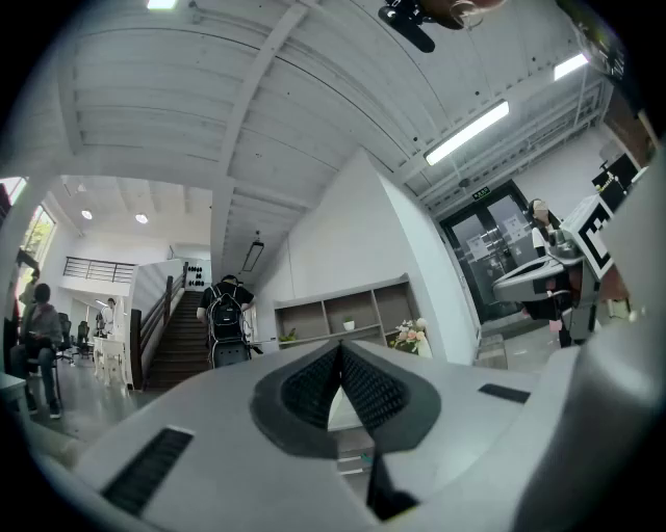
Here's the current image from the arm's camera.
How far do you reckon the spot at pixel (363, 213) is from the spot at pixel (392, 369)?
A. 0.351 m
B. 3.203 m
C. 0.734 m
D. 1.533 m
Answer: D. 1.533 m
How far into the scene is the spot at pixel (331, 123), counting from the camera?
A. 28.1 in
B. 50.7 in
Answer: B. 50.7 in
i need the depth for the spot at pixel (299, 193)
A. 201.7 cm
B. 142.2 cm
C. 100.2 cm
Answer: A. 201.7 cm
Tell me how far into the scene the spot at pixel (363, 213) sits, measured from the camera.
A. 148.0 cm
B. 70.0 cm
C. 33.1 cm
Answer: A. 148.0 cm
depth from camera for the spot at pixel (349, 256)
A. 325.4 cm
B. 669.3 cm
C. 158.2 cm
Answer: C. 158.2 cm
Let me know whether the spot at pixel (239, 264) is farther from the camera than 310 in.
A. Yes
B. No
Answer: B. No
